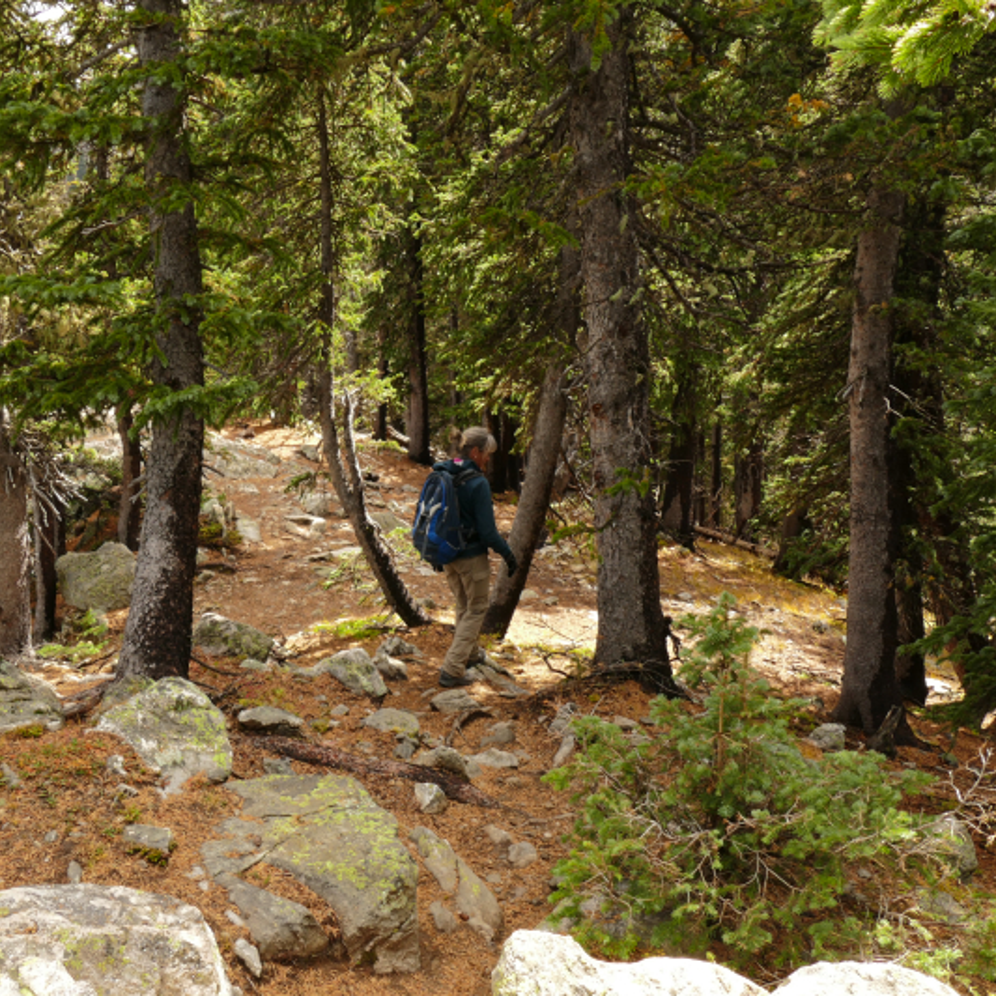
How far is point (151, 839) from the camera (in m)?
5.164
